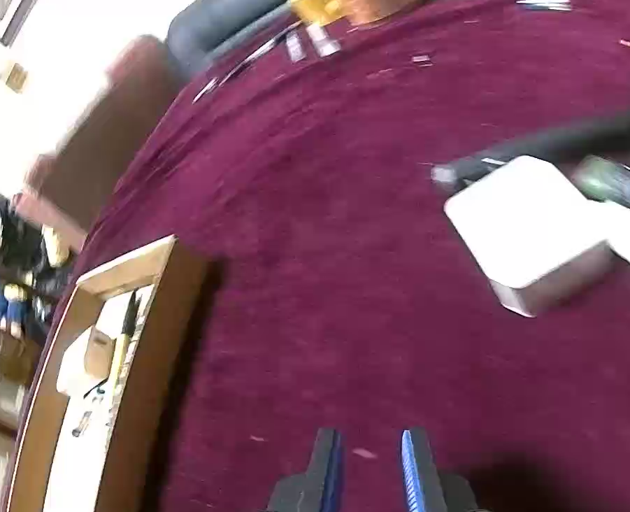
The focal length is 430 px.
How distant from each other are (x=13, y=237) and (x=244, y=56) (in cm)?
159.9

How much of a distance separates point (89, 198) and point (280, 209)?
1346mm

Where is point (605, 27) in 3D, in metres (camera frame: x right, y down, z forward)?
(0.187, -0.169, 0.216)

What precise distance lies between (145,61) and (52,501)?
1.785m

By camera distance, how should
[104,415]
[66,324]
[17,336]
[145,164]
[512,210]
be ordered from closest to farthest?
[512,210]
[104,415]
[66,324]
[145,164]
[17,336]

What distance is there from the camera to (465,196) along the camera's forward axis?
17.8 centimetres

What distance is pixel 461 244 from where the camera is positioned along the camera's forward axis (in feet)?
0.636

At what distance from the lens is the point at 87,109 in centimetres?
140.1

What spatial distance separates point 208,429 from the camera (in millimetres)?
230

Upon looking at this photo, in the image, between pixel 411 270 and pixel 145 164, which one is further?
pixel 145 164

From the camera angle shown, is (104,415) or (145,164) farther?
(145,164)

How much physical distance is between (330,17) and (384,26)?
14.0 cm

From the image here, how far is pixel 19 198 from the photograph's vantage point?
122.4 centimetres

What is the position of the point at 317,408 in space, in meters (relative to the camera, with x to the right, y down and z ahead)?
(0.000, 0.071, 0.193)

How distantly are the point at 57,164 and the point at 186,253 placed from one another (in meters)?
1.312

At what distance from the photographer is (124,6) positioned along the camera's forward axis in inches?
63.45

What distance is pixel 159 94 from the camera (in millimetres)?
1675

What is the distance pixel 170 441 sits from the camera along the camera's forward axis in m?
0.246

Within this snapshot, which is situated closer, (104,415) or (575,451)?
(575,451)

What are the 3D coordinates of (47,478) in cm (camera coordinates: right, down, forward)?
(-28.1, 20.4, 33.1)

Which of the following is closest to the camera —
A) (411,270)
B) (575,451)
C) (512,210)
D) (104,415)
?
(575,451)

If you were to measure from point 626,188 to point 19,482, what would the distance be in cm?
50.8

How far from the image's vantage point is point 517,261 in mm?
147
